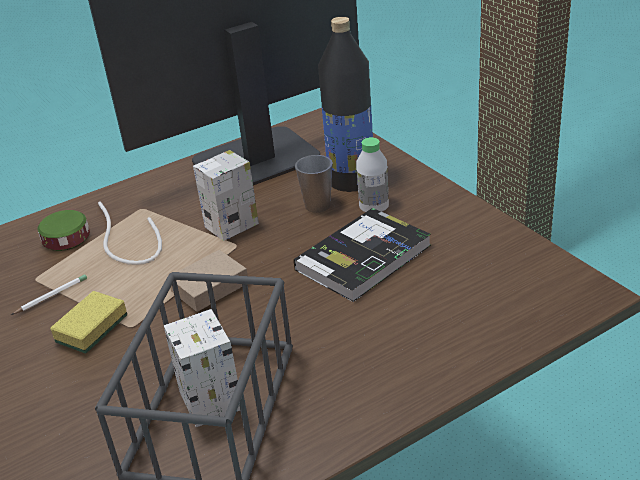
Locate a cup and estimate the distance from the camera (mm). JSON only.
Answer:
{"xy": [315, 182], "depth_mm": 1499}

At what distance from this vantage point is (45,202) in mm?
3219

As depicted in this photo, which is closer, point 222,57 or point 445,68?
point 222,57

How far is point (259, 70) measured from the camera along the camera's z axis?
1.590 m

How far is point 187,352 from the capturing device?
3.554 ft

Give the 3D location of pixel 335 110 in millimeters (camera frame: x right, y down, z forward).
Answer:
(27, -224, 1502)

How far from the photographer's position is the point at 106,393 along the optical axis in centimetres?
102.7

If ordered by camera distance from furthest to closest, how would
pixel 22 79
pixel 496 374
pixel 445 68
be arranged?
1. pixel 22 79
2. pixel 445 68
3. pixel 496 374

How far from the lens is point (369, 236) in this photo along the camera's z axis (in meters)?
1.430

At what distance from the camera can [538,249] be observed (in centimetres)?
140.1

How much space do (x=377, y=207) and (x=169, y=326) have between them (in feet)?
1.711

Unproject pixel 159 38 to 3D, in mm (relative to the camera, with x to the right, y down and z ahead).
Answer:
(-276, -346, 1490)

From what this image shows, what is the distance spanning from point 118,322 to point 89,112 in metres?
2.682

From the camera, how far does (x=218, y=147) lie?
175.3 cm

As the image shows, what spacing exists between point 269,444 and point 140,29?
29.57 inches

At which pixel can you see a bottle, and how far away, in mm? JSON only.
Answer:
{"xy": [372, 177], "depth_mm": 1486}

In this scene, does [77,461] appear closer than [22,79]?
Yes

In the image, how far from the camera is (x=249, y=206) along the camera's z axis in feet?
4.900

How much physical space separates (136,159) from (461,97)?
136.6cm
